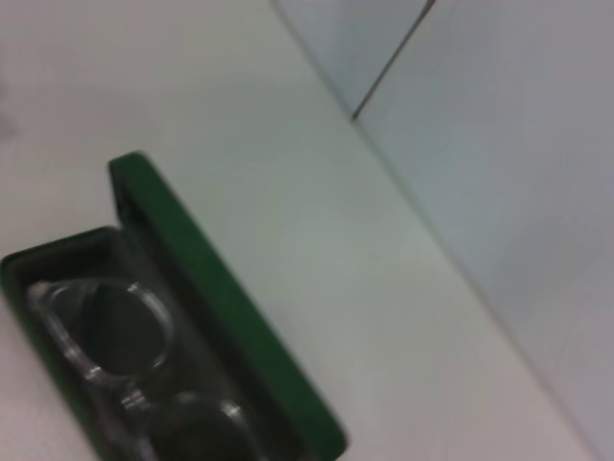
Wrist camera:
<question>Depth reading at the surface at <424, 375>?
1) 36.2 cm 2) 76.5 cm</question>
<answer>1</answer>
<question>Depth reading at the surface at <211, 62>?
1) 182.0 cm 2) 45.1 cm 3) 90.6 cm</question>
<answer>2</answer>
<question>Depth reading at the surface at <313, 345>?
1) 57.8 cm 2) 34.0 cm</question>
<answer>2</answer>
